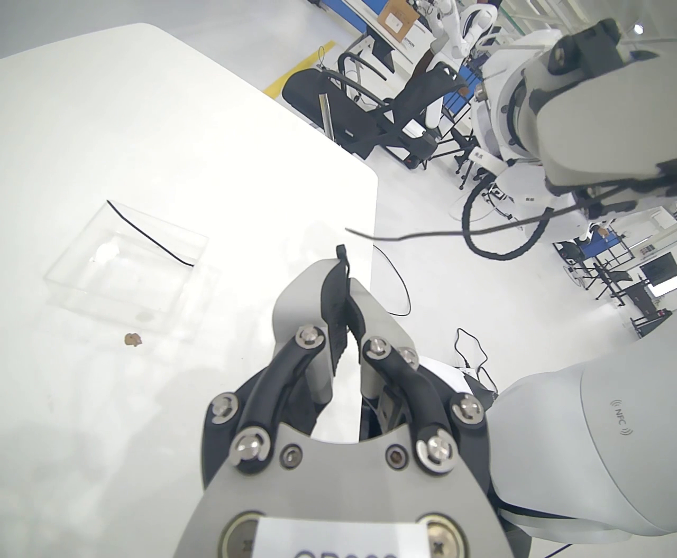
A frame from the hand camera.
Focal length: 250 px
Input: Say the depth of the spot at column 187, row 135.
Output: ~367 mm.
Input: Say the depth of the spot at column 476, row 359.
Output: ~1661 mm.
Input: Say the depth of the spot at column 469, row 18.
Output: ~1768 mm.
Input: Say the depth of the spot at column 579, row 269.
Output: ~3897 mm.
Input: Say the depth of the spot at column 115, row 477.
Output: ~164 mm.
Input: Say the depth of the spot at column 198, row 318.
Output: ~250 mm.
